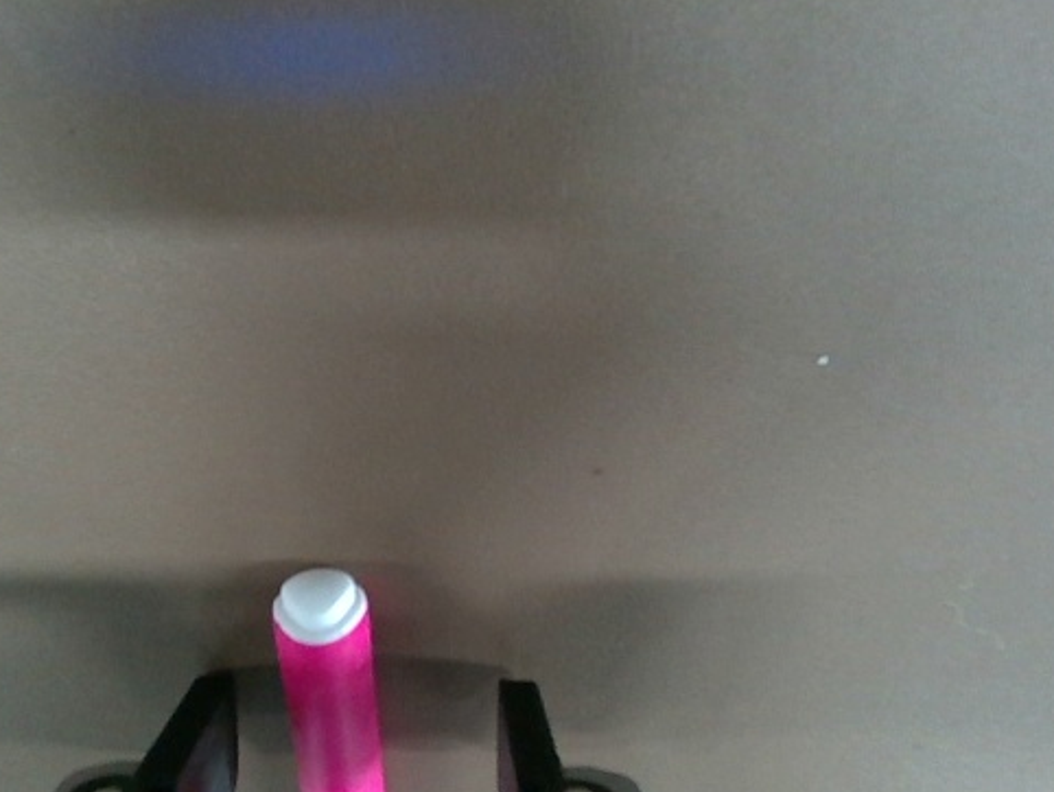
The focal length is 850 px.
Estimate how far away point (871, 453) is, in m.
0.139
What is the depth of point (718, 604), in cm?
15.1
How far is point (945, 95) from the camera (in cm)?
11.5
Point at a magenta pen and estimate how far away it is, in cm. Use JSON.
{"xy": [329, 753], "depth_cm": 14.7}
